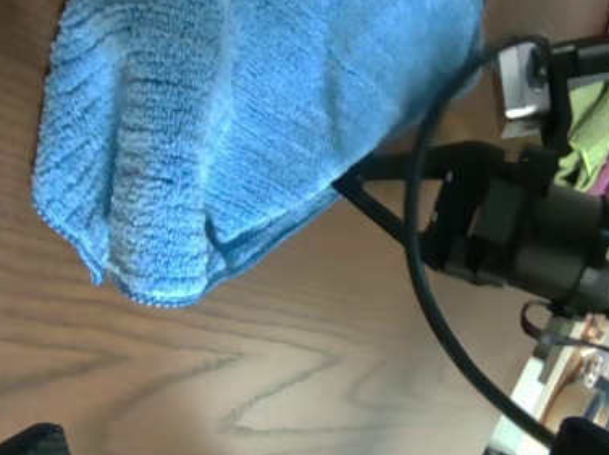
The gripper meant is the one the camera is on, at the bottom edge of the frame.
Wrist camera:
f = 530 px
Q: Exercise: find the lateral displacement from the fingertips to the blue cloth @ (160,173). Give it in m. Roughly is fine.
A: 0.04 m to the left
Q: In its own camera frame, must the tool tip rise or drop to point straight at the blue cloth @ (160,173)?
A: up
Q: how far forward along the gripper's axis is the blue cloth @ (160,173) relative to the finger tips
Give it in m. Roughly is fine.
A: ~0.08 m
